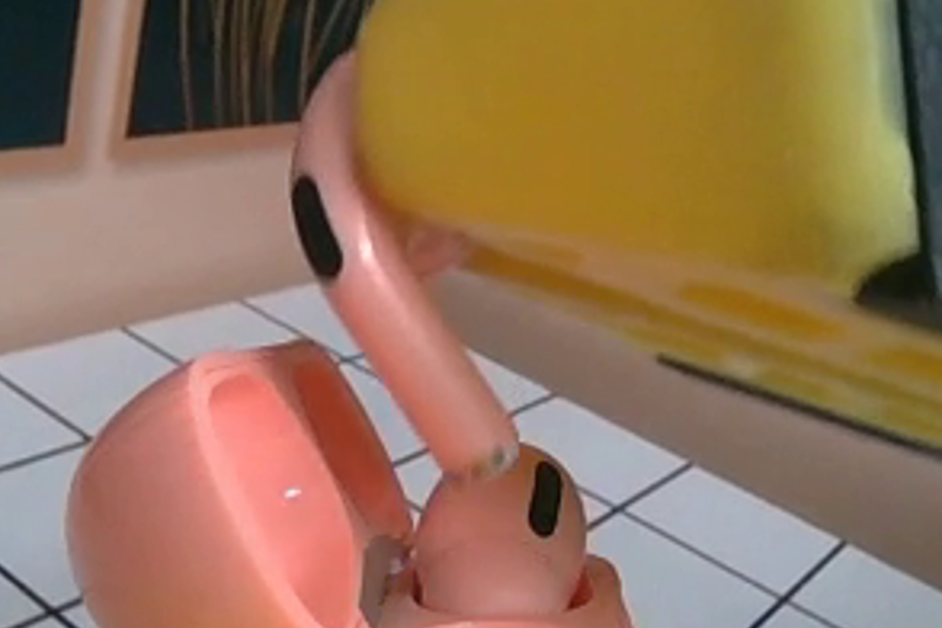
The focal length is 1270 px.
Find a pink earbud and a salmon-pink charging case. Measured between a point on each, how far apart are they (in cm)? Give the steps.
Pink earbud: at (366, 277), depth ≈ 8.9 cm
Salmon-pink charging case: at (238, 495), depth ≈ 7.2 cm
Offset in the image plane ≈ 1.5 cm
Depth offset = 8.9 - 7.2 = 1.7 cm
Total distance = √(offset in the image plane² + depth offset²) = √(1.5² + 1.7²) = 2.3 cm
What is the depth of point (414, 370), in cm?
9.1
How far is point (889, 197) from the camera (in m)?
0.065
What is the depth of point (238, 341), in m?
0.786
